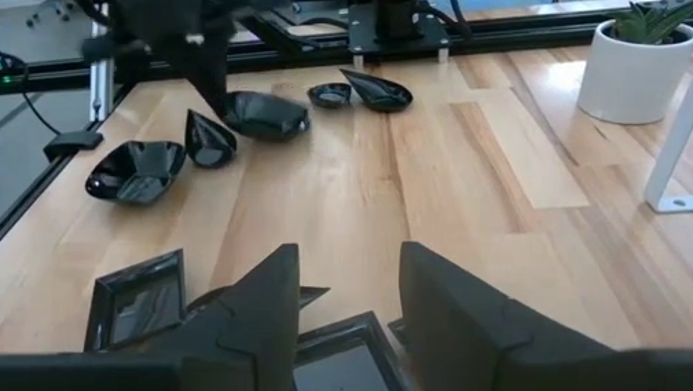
**So how far away from us is the spot at (179, 15) in this picture? No need to be exact.**
Maybe 31 cm.

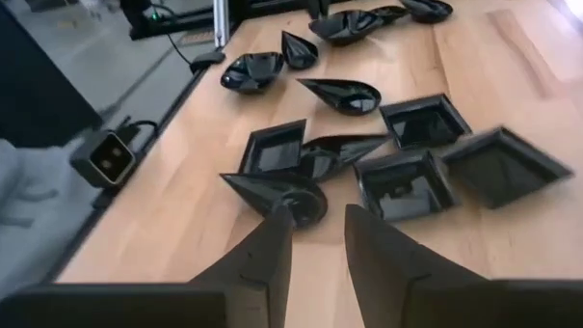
**So how far away from us is the spot at (147, 66) in this picture? No need to be exact.**
Maybe 290 cm.

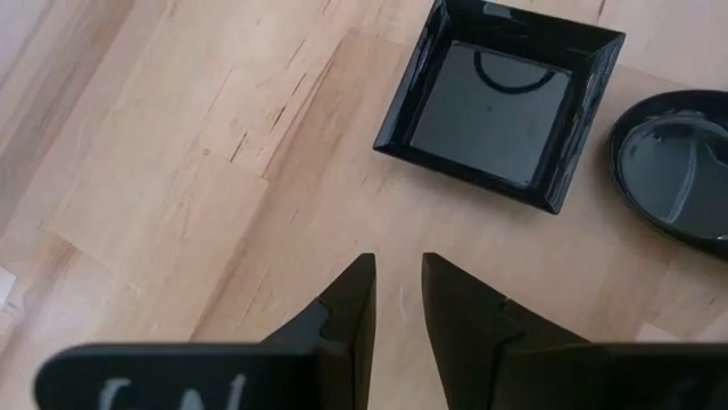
**So how far away from us is the spot at (145, 93) in this picture? No need to be exact.**
Maybe 17 cm.

